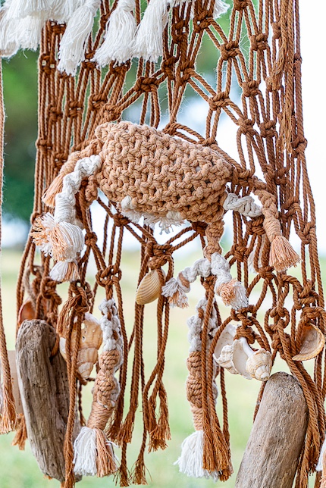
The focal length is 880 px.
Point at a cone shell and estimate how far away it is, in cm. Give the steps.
Pixel: (86, 345)
Edges: (80, 375), (91, 314)
Apparent span = √((91 − 80)² + (375 − 314)²) = 62 px
Actual span ≈ 4.8 cm
Distance from the camera = focal length × actual span / apparent span = 880 × 4.8 / 62 = 68.1 cm
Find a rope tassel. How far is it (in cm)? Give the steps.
Pixel: (102, 402)
Edges: (92, 475), (114, 302)
Apparent span = √((114 − 92)² + (475 − 302)²) = 174 px
Actual span ≈ 13.2 cm
Distance from the camera = focal length × actual span / apparent span = 880 × 13.2 / 174 = 66.8 cm
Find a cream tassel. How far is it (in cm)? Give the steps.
Pixel: (64, 223)
Edges: (52, 278), (79, 160)
Apparent span = √((79 − 52)² + (278 − 160)²) = 121 px
Actual span ≈ 8.8 cm
Distance from the camera = focal length × actual span / apparent span = 880 × 8.8 / 121 = 64.0 cm
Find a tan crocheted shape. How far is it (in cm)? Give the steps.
Pixel: (160, 173)
Edges: (101, 152), (224, 196)
Apparent span = √((224 − 101)² + (196 − 152)²) = 131 px
Actual span ≈ 9.3 cm
Distance from the camera = focal length × actual span / apparent span = 880 × 9.3 / 131 = 62.5 cm
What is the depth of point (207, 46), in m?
0.886
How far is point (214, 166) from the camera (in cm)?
61.7
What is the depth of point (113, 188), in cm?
63.6
